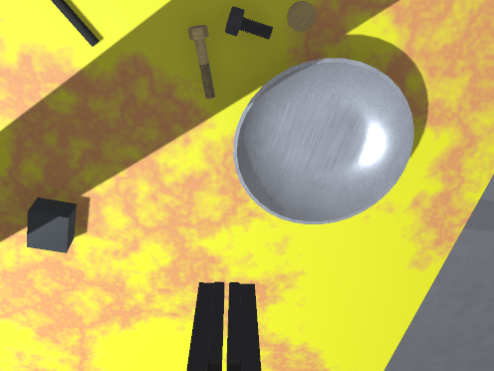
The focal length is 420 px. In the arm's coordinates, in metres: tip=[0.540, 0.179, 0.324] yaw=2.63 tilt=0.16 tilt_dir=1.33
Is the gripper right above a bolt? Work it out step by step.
Bolt: pixel (202, 57)
Spot straight below the gripper: (220, 63)
Gap right in the picture ≈ -0.013 m
Gap up in the picture ≈ 0.007 m
Picture right, in the arm's axes = (cos(yaw), sin(yaw)) = (cos(2.63), sin(2.63)) = (-0.872, 0.490)
Picture up, in the arm's axes = (-sin(yaw), cos(yaw)) = (-0.490, -0.872)
Move = gap right · picture right + gap up · picture up = -0.013 · (-0.872, 0.490) + 0.007 · (-0.490, -0.872) = (0.008, -0.012) m
Target = tip + move = (0.540, 0.179) + (0.008, -0.012) = (0.548, 0.167) m
Distance to move = √(0.008² + (-0.012)²) = 0.014 m
Lined up (within 0.02 m)? 0.014 < 0.02, so yes
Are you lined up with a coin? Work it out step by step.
Coin: pixel (301, 16)
Spot straight below the gripper: (220, 63)
Gap right in the picture ≈ 0.059 m
Gap up in the picture ≈ 0.036 m
Picture right, in the arm's axes = (cos(yaw), sin(yaw)) = (cos(2.63), sin(2.63)) = (-0.872, 0.490)
Picture up, in the arm's axes = (-sin(yaw), cos(yaw)) = (-0.490, -0.872)
Move = gap right · picture right + gap up · picture up = 0.059 · (-0.872, 0.490) + 0.036 · (-0.490, -0.872) = (-0.069, -0.002) m
Target = tip + move = (0.540, 0.179) + (-0.069, -0.002) = (0.471, 0.177) m
Distance to move = √((-0.069)² + (-0.002)²) = 0.069 m
Lined up (within 0.02 m)? 0.069 ≥ 0.02, so no
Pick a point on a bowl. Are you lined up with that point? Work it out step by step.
Bowl: pixel (323, 141)
Spot straight below the gripper: (220, 63)
Gap right in the picture ≈ 0.088 m
Gap up in the picture ≈ -0.061 m
Picture right, in the arm's axes = (cos(yaw), sin(yaw)) = (cos(2.63), sin(2.63)) = (-0.872, 0.490)
Picture up, in the arm's axes = (-sin(yaw), cos(yaw)) = (-0.490, -0.872)
Move = gap right · picture right + gap up · picture up = 0.088 · (-0.872, 0.490) + (-0.061) · (-0.490, -0.872) = (-0.047, 0.096) m
Target = tip + move = (0.540, 0.179) + (-0.047, 0.096) = (0.493, 0.275) m
Distance to move = √((-0.047)² + 0.096²) = 0.107 m
Lined up (within 0.02 m)? 0.107 ≥ 0.02, so no
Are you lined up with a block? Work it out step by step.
Block: pixel (51, 224)
Spot straight below the gripper: (220, 63)
Gap right in the picture ≈ -0.140 m
Gap up in the picture ≈ -0.135 m
Picture right, in the arm's axes = (cos(yaw), sin(yaw)) = (cos(2.63), sin(2.63)) = (-0.872, 0.490)
Picture up, in the arm's axes = (-sin(yaw), cos(yaw)) = (-0.490, -0.872)
Move = gap right · picture right + gap up · picture up = -0.140 · (-0.872, 0.490) + (-0.135) · (-0.490, -0.872) = (0.188, 0.049) m
Target = tip + move = (0.540, 0.179) + (0.188, 0.049) = (0.728, 0.228) m
Distance to move = √(0.188² + 0.049²) = 0.194 m
Lined up (within 0.02 m)? 0.194 ≥ 0.02, so no
